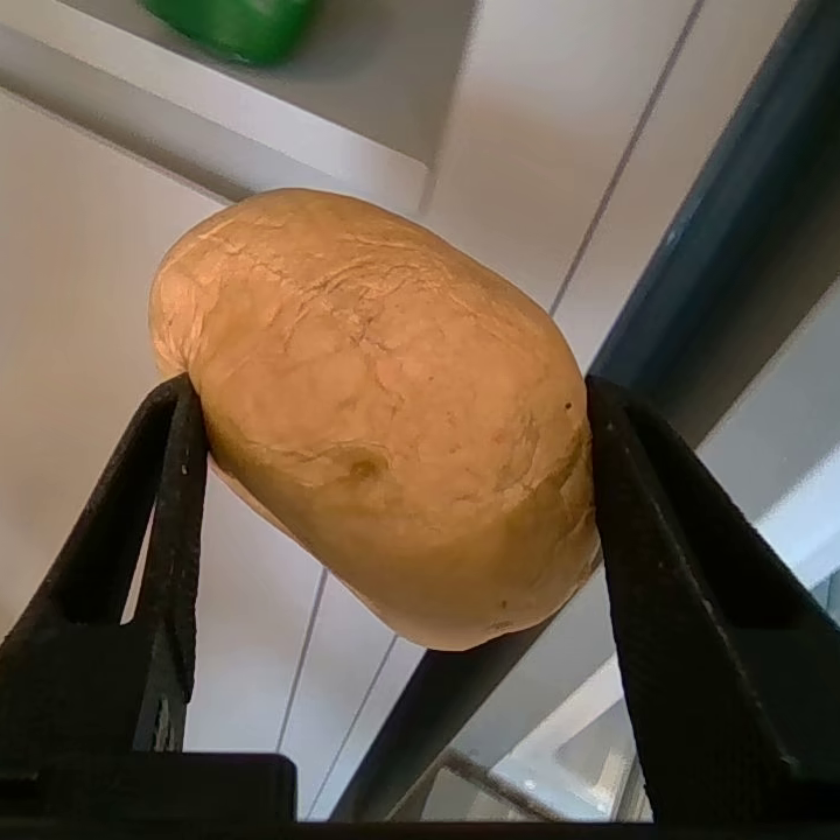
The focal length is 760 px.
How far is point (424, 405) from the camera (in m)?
0.10
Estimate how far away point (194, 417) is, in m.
0.11
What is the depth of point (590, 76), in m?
0.19
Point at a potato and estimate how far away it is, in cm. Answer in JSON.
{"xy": [378, 408], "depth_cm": 10.2}
